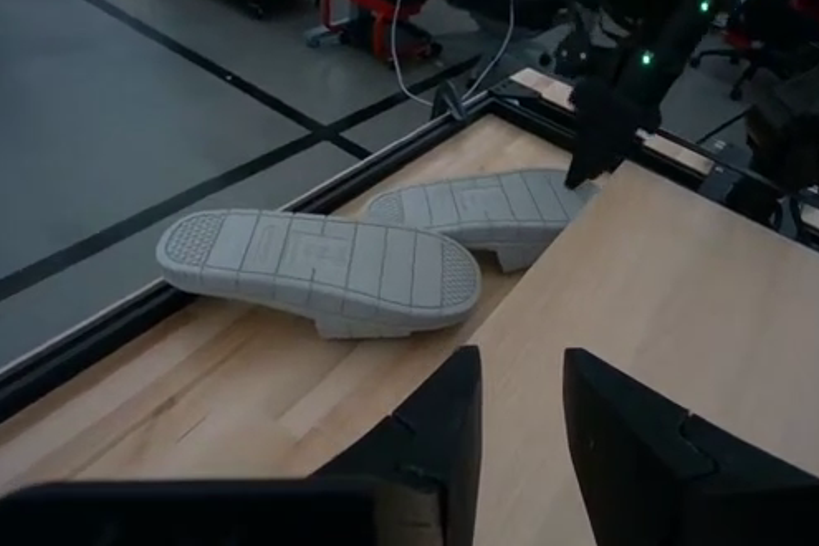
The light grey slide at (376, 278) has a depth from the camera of 42.5cm.
